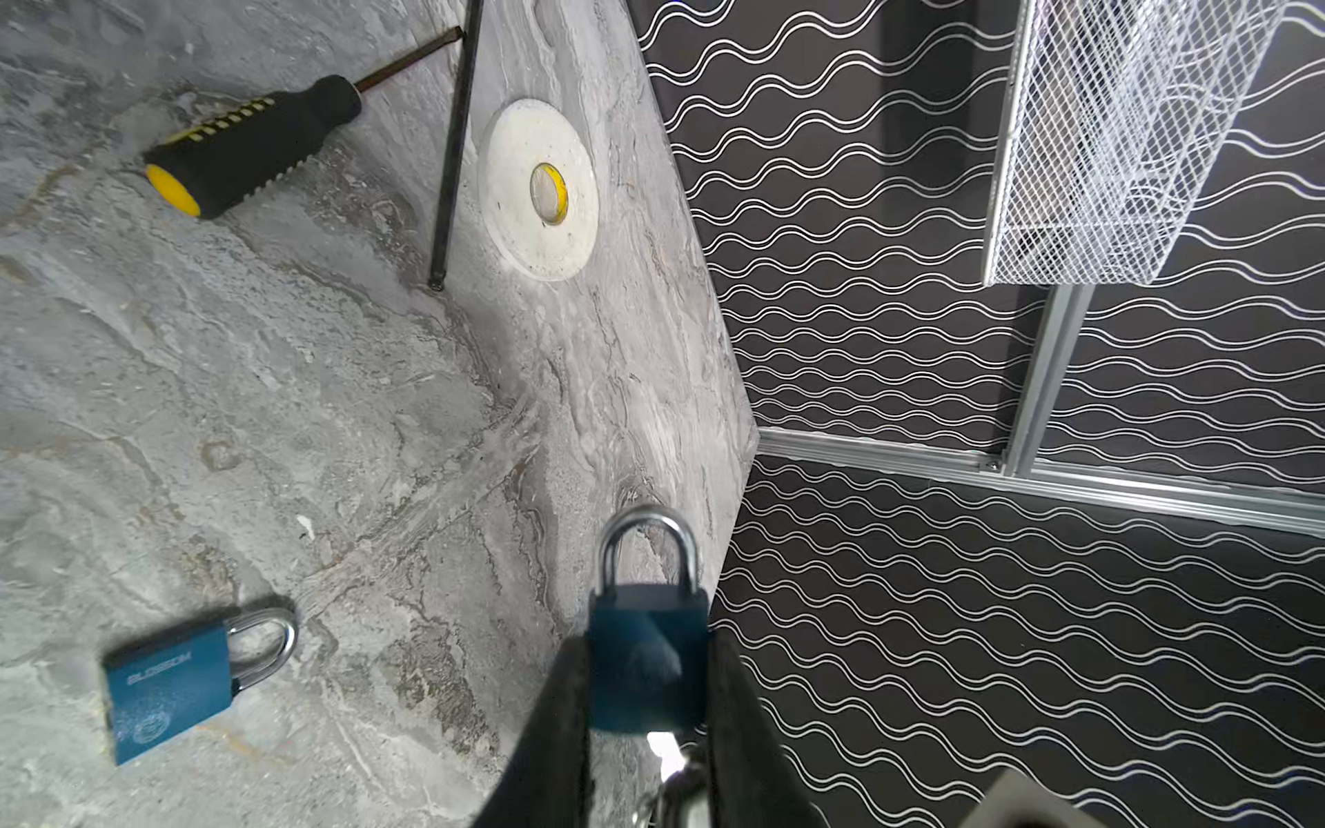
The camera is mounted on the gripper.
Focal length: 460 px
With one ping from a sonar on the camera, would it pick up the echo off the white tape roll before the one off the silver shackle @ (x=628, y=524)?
no
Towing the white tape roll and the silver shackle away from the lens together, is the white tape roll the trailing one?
no
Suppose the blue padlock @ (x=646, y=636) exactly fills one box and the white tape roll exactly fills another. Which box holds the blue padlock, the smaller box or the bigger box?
the smaller box
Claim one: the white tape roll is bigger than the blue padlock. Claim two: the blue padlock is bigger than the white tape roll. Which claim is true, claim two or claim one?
claim one
